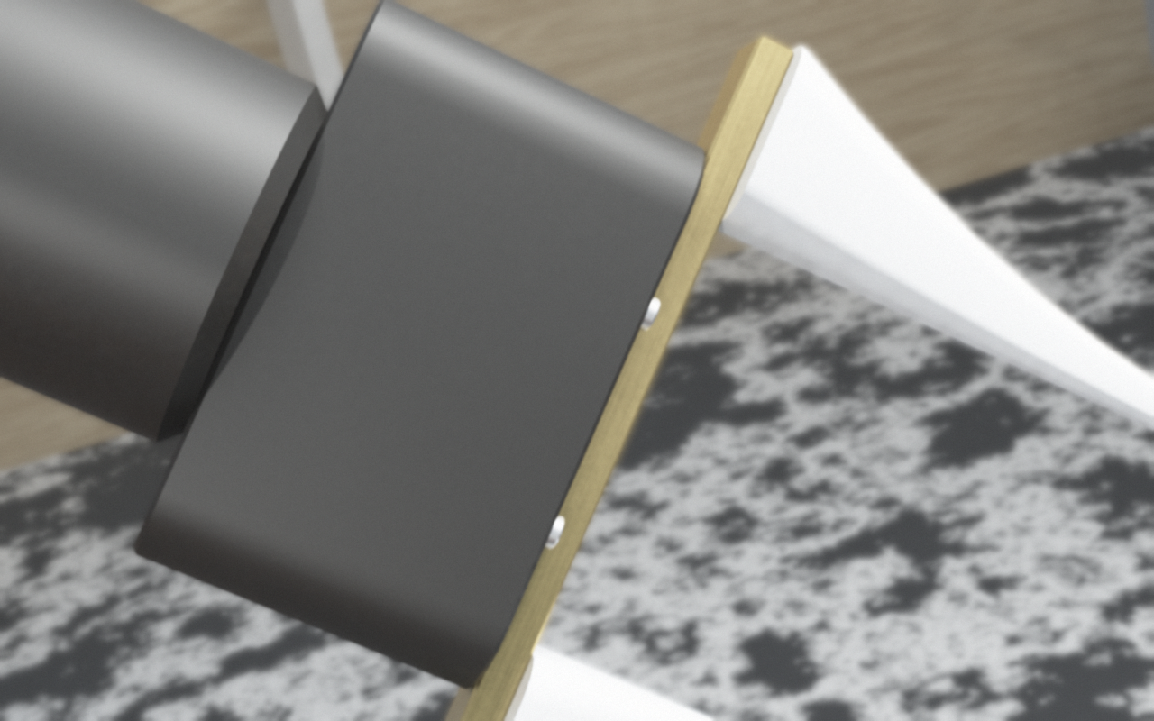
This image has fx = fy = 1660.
[request] From this vantage point, how far off is the surface at column 630, row 455?
a. 2.6 metres
b. 1.2 metres
[reply] a
[request] From the camera's point of view, is the surface at column 908, row 155 or the surface at column 736, row 629 farther away?
a. the surface at column 908, row 155
b. the surface at column 736, row 629
[reply] a
[request] Estimate the distance between the camera and the surface at column 443, row 172. Round it.
[reply] 0.2 metres.
[request] If I'm looking through this camera, how far away is the surface at column 642, row 105?
a. 3.4 metres
b. 1.7 metres
[reply] a
[request] Could you figure out which of the surface at column 1004, row 643 and the surface at column 572, row 269 is farther away?
a. the surface at column 1004, row 643
b. the surface at column 572, row 269
[reply] a
[request] Estimate the true distance between the surface at column 642, row 105 and the surface at column 736, row 629.
a. 3.2 metres
b. 0.8 metres
c. 1.6 metres
[reply] c
[request] Roughly how far is the surface at column 908, row 155 from the surface at column 572, row 269 in the actual scene?
a. 4.8 metres
b. 2.4 metres
c. 3.4 metres
d. 1.7 metres
[reply] c
